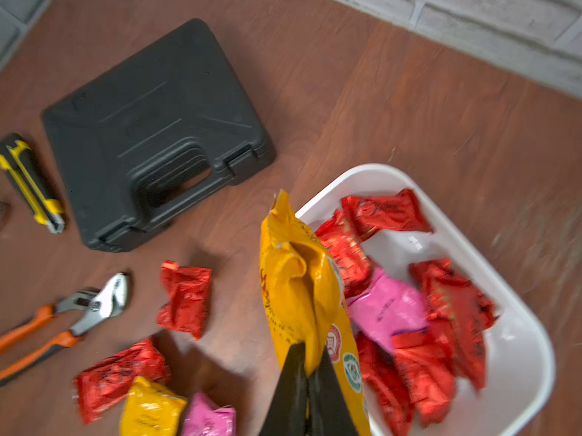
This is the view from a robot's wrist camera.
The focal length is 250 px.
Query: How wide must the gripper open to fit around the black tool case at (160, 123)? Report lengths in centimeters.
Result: It's about 22 cm across.
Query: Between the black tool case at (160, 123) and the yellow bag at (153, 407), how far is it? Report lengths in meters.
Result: Just about 0.28 m.
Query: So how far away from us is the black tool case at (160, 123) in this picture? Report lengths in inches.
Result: I'd say 11 in.
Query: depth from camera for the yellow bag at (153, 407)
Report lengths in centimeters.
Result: I'd estimate 25 cm.
